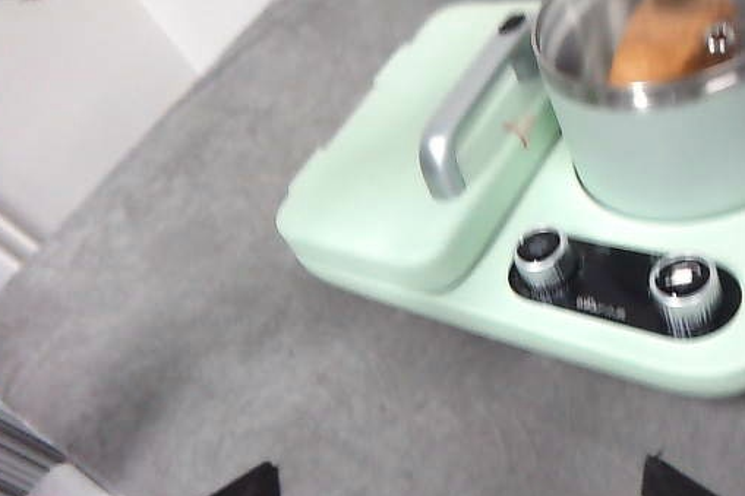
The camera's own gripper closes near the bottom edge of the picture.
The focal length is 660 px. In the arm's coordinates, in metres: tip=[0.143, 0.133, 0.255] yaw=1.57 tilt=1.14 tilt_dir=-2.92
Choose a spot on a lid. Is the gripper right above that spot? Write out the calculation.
Lid: pixel (638, 41)
Where the gripper would land: below the image
Gap right in the image ≈ 0.061 m
Gap up in the image ≈ 0.280 m
Image right, in the arm's axes = (cos(yaw), sin(yaw)) = (cos(1.57), sin(1.57)) = (0.001, 1.000)
Image up, in the arm's axes = (-sin(yaw), cos(yaw)) = (-1.000, 0.001)
Move = gap right · image right + gap up · image up = 0.061 · (0.001, 1.000) + 0.280 · (-1.000, 0.001) = (-0.280, 0.061) m
Target = tip + move = (0.143, 0.133) + (-0.280, 0.061) = (-0.137, 0.194) m
Length of the move = √((-0.280)² + 0.061²) = 0.287 m
Lined up (within 0.02 m)? 0.287 ≥ 0.02, so no
